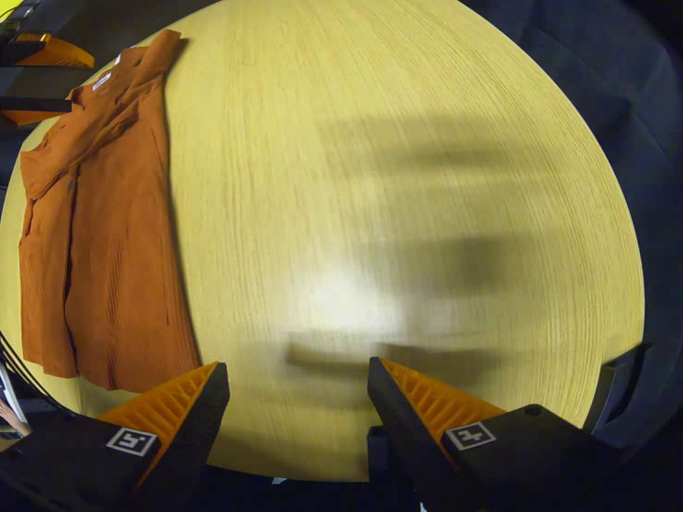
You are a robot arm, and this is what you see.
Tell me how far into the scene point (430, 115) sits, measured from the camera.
198 millimetres
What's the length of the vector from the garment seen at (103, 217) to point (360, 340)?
303 millimetres
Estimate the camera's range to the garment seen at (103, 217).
247 millimetres
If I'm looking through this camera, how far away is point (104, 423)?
58 millimetres
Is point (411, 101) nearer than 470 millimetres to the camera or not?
yep
